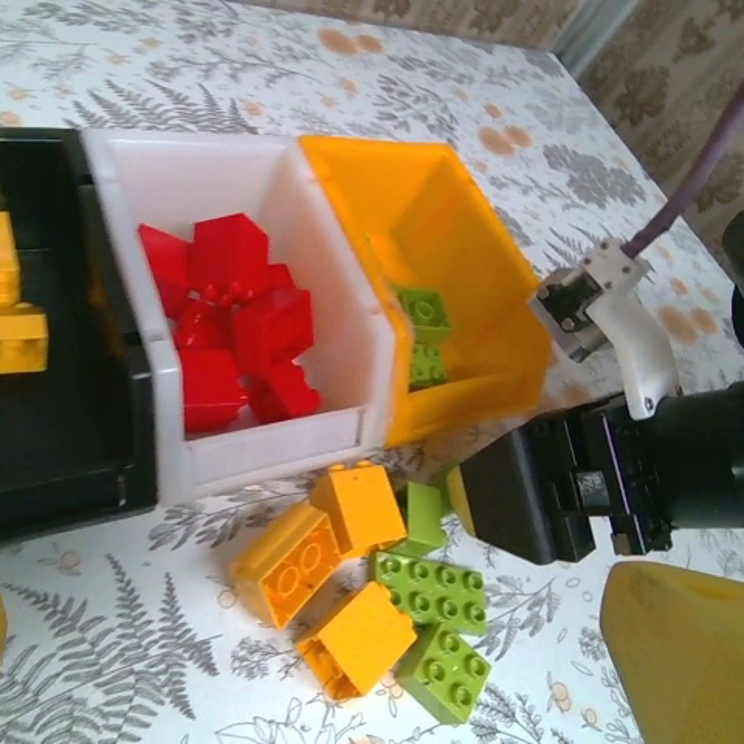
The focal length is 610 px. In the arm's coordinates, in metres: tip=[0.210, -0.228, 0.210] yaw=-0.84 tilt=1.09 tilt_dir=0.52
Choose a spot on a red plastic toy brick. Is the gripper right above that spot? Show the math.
Red plastic toy brick: at (273, 326)
Where the gripper would land: (126, 707)
Gap right in the image ≈ 0.043 m
Gap up in the image ≈ 0.167 m
Image right, in the arm's axes = (cos(yaw), sin(yaw)) = (cos(-0.84), sin(-0.84)) = (0.667, -0.745)
Image up, in the arm's axes = (-sin(yaw), cos(yaw)) = (0.745, 0.667)
Move = gap right * image right + gap up * image up = 0.043 * (0.667, -0.745) + 0.167 * (0.745, 0.667) = (0.153, 0.079) m
New position = tip + move = (0.210, -0.228) + (0.153, 0.079) = (0.363, -0.149) m
Length of the move = sqrt(0.153^2 + 0.079^2) = 0.172 m
Lined up (within 0.02 m)? 0.172 >= 0.02, so no
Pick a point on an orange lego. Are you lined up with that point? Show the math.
Orange lego: at (287, 564)
Where the gripper would land: (126, 707)
Gap right in the image ≈ 0.060 m
Gap up in the image ≈ 0.056 m
Image right, in the arm's axes = (cos(yaw), sin(yaw)) = (cos(-0.84), sin(-0.84)) = (0.667, -0.745)
Image up, in the arm's axes = (-sin(yaw), cos(yaw)) = (0.745, 0.667)
Move = gap right * image right + gap up * image up = 0.060 * (0.667, -0.745) + 0.056 * (0.745, 0.667) = (0.082, -0.007) m
New position = tip + move = (0.210, -0.228) + (0.082, -0.007) = (0.292, -0.235) m
Length of the move = sqrt(0.082^2 + (-0.007)^2) = 0.082 m
Lined up (within 0.02 m)? 0.082 >= 0.02, so no
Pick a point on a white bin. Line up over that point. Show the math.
White bin: at (169, 182)
Where the gripper would land: (126, 707)
Gap right in the image ≈ -0.019 m, after correcting for the viewing angle (in raw pixels, the point is right of the landing spot)
Gap up in the image ≈ 0.247 m
Image right, in the arm's axes = (cos(yaw), sin(yaw)) = (cos(-0.84), sin(-0.84)) = (0.667, -0.745)
Image up, in the arm's axes = (-sin(yaw), cos(yaw)) = (0.745, 0.667)
Move = gap right * image right + gap up * image up = -0.019 * (0.667, -0.745) + 0.247 * (0.745, 0.667) = (0.171, 0.179) m
New position = tip + move = (0.210, -0.228) + (0.171, 0.179) = (0.381, -0.049) m
Length of the move = sqrt(0.171^2 + 0.179^2) = 0.248 m
Lined up already (within 0.02 m)? 0.248 >= 0.02, so no
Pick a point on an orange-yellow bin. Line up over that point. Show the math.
Orange-yellow bin: at (420, 225)
Where the gripper would land: (126, 707)
Gap right in the image ≈ 0.158 m
Gap up in the image ≈ 0.300 m
Image right, in the arm's axes = (cos(yaw), sin(yaw)) = (cos(-0.84), sin(-0.84)) = (0.667, -0.745)
Image up, in the arm's axes = (-sin(yaw), cos(yaw)) = (0.745, 0.667)
Move = gap right * image right + gap up * image up = 0.158 * (0.667, -0.745) + 0.300 * (0.745, 0.667) = (0.329, 0.082) m
New position = tip + move = (0.210, -0.228) + (0.329, 0.082) = (0.539, -0.146) m
Length of the move = sqrt(0.329^2 + 0.082^2) = 0.339 m
Lined up already (within 0.02 m)? 0.339 >= 0.02, so no
